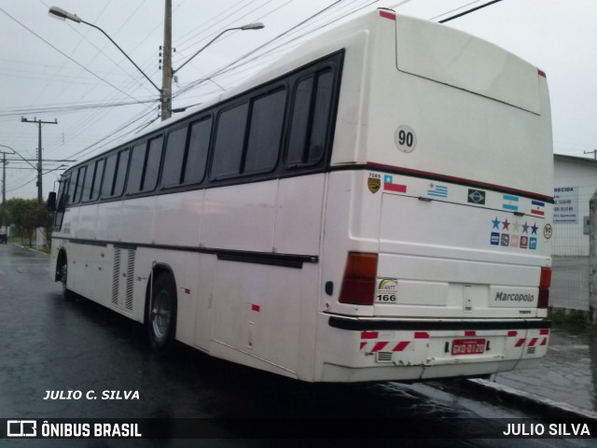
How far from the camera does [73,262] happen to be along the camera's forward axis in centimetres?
1366

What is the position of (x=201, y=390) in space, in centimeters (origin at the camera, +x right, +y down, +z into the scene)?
(-111, 190, 661)

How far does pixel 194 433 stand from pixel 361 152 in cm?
287

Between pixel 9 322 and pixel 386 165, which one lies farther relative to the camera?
pixel 9 322

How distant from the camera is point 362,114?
4699 mm

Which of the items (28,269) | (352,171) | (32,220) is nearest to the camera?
(352,171)

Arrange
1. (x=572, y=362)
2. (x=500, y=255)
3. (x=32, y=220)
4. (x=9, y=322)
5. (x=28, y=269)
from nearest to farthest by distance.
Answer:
(x=500, y=255), (x=572, y=362), (x=9, y=322), (x=28, y=269), (x=32, y=220)

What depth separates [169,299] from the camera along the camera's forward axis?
314 inches

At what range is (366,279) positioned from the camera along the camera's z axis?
458 centimetres

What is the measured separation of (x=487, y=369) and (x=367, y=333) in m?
1.58

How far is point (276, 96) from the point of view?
5809 millimetres

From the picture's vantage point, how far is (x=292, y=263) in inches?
203

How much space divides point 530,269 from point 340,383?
243cm

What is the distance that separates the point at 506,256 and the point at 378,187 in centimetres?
173

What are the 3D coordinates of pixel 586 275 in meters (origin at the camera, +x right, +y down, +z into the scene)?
(5.64, 1.02, 11.37)

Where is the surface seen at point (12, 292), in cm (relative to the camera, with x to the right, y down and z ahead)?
(-765, 183, 1551)

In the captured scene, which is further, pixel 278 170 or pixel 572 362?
pixel 572 362

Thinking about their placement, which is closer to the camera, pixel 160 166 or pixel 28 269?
pixel 160 166

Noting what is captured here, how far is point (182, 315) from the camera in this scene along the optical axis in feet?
24.3

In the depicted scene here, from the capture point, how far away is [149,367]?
754 centimetres

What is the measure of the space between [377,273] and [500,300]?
160cm

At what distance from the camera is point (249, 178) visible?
6.07 meters

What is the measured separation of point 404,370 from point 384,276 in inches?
32.0
